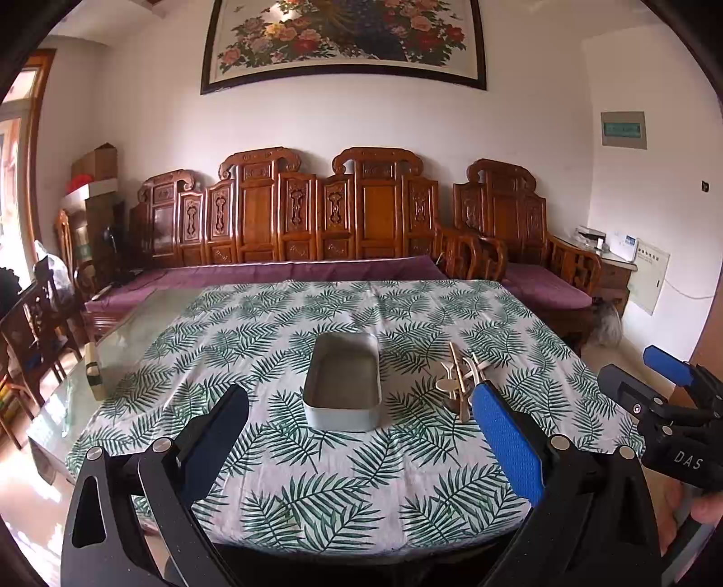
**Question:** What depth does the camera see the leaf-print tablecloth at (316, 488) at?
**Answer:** approx. 31cm

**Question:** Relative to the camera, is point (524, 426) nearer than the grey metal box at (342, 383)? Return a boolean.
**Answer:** true

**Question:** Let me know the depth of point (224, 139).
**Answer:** approx. 134cm

